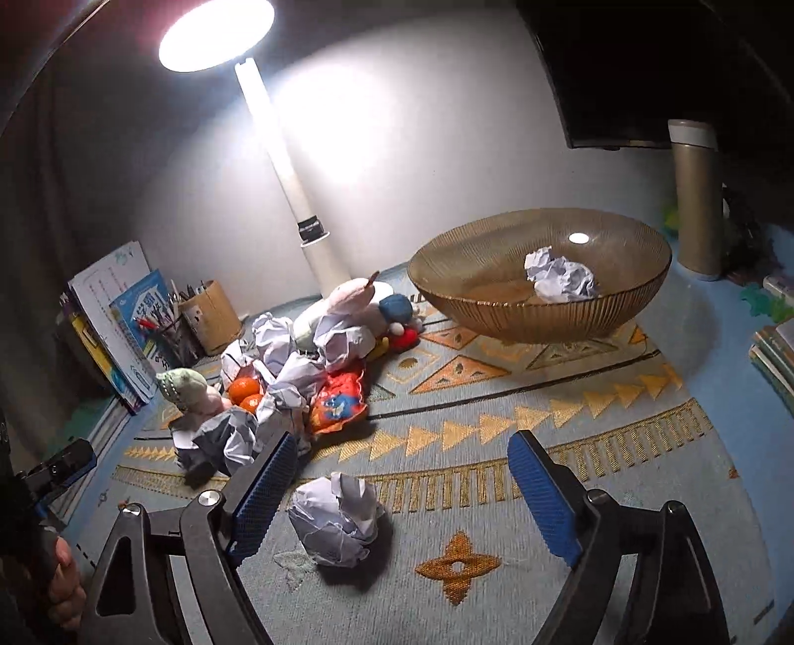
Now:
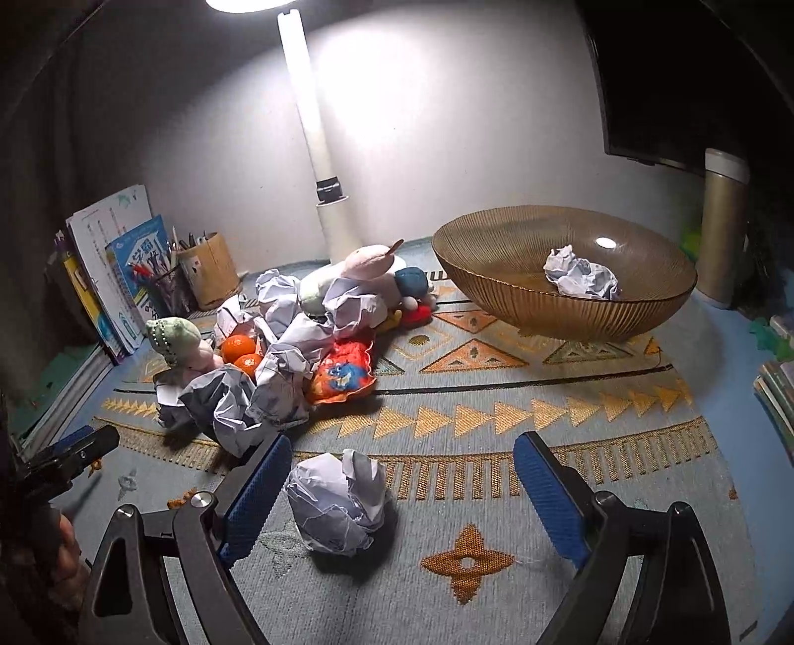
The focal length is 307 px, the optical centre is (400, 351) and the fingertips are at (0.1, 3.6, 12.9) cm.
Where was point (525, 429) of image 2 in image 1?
[512, 434]
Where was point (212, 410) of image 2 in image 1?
[222, 449]
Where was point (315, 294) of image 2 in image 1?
[307, 332]
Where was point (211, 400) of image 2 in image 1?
[221, 440]
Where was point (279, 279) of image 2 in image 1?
[272, 322]
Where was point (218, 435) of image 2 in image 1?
[230, 471]
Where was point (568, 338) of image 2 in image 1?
[549, 341]
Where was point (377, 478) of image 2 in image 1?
[366, 495]
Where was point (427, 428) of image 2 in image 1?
[417, 446]
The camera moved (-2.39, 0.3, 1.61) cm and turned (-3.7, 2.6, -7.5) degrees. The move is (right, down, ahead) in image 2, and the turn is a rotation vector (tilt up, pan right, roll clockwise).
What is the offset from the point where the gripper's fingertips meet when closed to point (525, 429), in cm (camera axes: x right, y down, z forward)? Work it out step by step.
In image 1: (512, 434)
Lens distortion: too large to triangulate
Estimated depth ≈ 18.3 cm
Right of the camera ≈ 8.1 cm
Down from the camera ≈ 5.1 cm
From the fingertips = (right, down, depth) − fingertips = (8.1, 5.1, 18.3) − (0.1, 3.6, 12.9) = (8.0, 1.5, 5.4) cm
If I closed now, would that point be between the fingertips? no
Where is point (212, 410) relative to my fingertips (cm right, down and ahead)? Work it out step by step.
In image 1: (222, 449)
Lens distortion: too large to triangulate
Estimated depth ≈ 18.3 cm
Right of the camera ≈ -13.2 cm
Down from the camera ≈ 4.2 cm
From the fingertips = (right, down, depth) − fingertips = (-13.2, 4.2, 18.3) − (0.1, 3.6, 12.9) = (-13.3, 0.6, 5.4) cm
If I closed now, would that point be between the fingertips? no
